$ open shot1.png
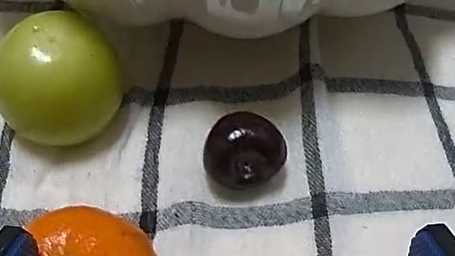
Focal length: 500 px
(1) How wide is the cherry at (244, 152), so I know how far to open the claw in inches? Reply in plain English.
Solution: 1.1 in, roughly.
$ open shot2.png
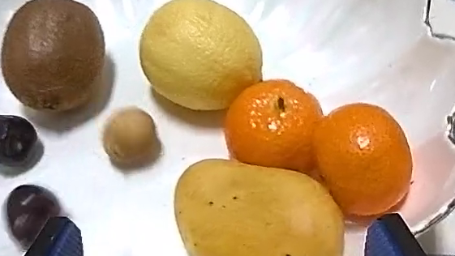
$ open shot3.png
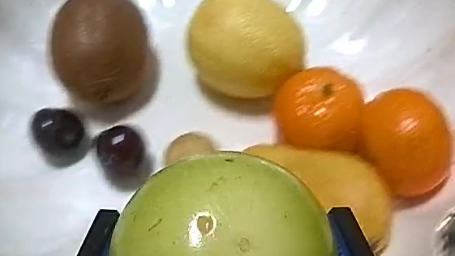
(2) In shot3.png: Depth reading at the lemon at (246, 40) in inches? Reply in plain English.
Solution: That's 9.3 in.
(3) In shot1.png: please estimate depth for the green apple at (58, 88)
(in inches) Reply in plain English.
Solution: It's about 6.1 in away.
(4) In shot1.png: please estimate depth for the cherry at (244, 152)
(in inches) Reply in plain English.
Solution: Close to 6.3 in.
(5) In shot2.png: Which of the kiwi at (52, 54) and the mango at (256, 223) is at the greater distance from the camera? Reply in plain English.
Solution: The kiwi lies farther out.
